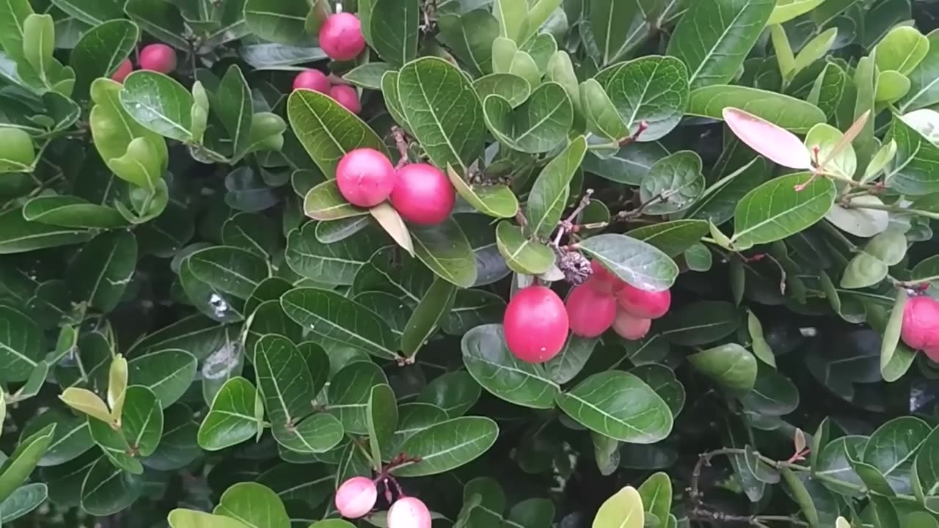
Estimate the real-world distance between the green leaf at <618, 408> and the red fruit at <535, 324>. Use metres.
Estimated: 0.045 metres.
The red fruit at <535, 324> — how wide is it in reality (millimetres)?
Somewhere near 19 millimetres.
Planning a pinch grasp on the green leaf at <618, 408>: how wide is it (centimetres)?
Just about 2.0 centimetres.
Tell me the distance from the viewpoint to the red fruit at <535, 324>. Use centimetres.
34.0 centimetres, roughly.
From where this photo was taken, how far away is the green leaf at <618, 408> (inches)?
14.4 inches, roughly.
